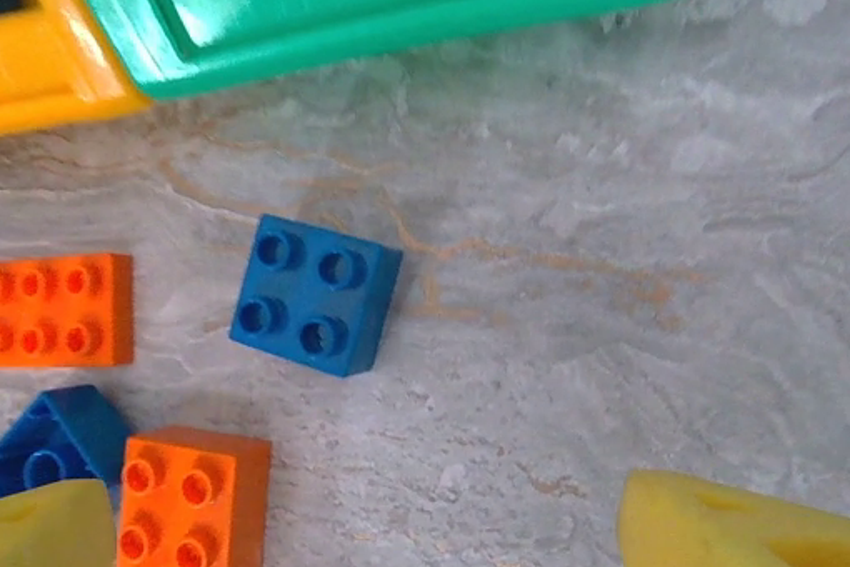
In the wrist view, the vertical jog that puts the tool tip in line with the blue square brick located at (319, 294) is 0.001 m up.
The lateral correction needed for the orange brick located at (182, 554) is to the left.
Pointing the TCP at the orange brick located at (182, 554) means moving it in the image down.
Moving straight along its axis, the tool tip reaches the level of the orange brick located at (182, 554) after 0.040 m.
The left/right displacement of the blue square brick located at (319, 294) relative to the tool tip is 0.010 m left.
